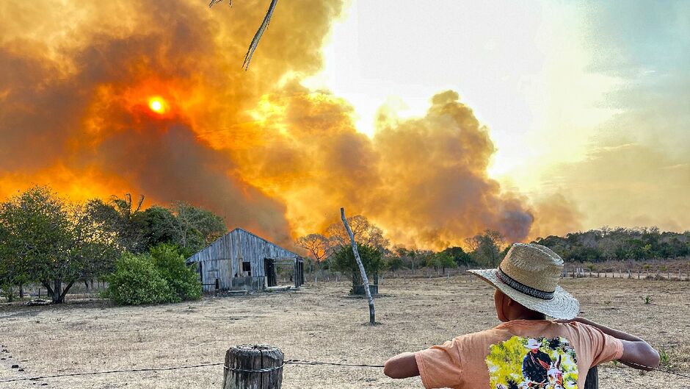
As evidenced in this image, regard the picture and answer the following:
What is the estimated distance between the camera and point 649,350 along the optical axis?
8.28 feet

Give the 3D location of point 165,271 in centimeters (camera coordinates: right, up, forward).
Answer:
(-1012, -435, 3050)

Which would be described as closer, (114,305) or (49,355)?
(49,355)

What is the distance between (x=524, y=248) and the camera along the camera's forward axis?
2436 millimetres

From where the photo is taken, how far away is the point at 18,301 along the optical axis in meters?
34.5

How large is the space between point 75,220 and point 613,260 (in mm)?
52767

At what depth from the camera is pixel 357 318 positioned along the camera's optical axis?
60.4 ft

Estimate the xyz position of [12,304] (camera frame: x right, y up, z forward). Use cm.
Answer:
(-1963, -646, 3197)

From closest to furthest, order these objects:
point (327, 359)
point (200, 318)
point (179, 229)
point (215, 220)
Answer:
point (327, 359) < point (200, 318) < point (179, 229) < point (215, 220)

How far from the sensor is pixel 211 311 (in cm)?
2330

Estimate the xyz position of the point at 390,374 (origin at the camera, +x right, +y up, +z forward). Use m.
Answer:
(0.18, -0.74, 2.21)

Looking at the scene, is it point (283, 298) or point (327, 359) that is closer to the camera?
point (327, 359)

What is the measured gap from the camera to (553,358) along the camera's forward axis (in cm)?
224

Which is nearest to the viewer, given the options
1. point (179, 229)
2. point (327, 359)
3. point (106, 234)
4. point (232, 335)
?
point (327, 359)

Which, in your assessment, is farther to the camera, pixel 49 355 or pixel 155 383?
pixel 49 355

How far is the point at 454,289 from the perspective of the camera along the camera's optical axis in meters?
34.0

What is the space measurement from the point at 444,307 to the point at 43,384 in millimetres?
15668

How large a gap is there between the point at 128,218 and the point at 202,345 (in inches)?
1578

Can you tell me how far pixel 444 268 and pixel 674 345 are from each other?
166 ft

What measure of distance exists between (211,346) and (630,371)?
344 inches

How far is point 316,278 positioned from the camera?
5238 cm

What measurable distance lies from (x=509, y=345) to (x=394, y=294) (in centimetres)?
2897

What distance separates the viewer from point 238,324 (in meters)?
17.6
